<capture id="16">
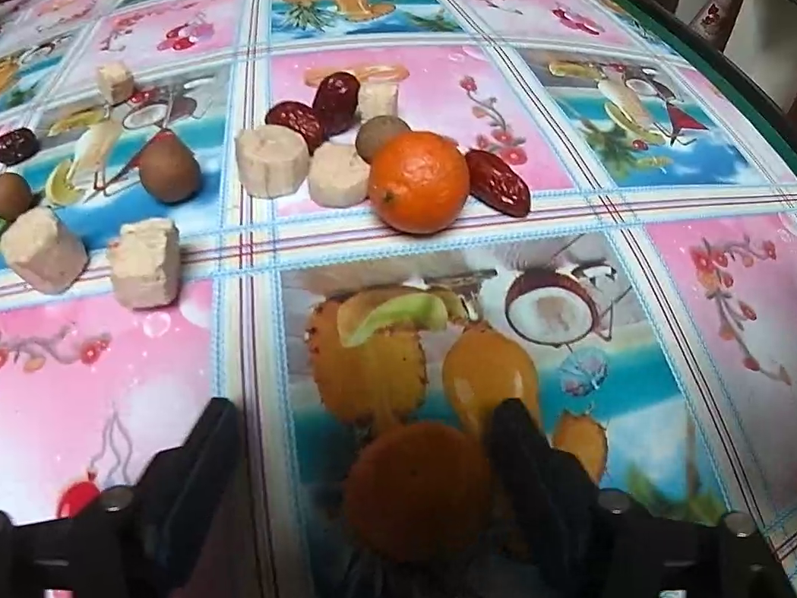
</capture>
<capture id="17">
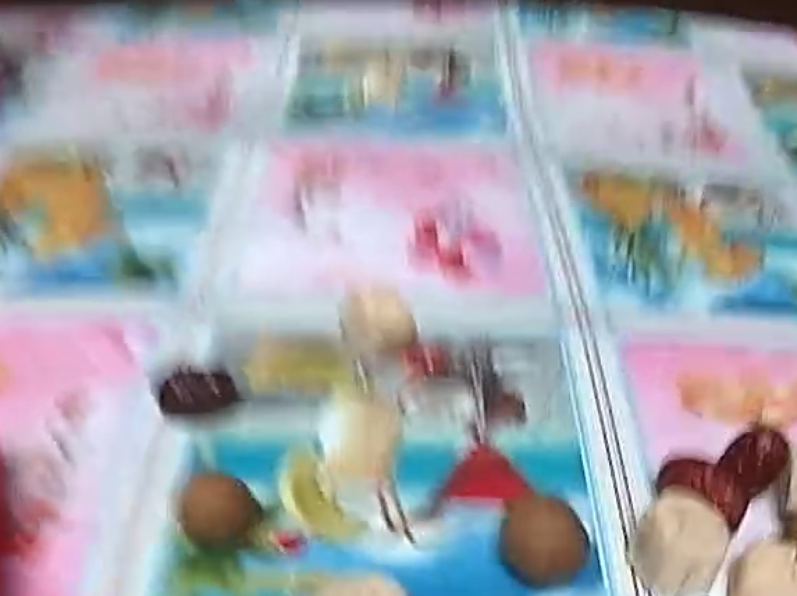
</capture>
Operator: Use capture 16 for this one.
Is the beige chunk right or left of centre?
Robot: Left
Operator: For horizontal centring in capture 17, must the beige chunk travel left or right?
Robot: Left
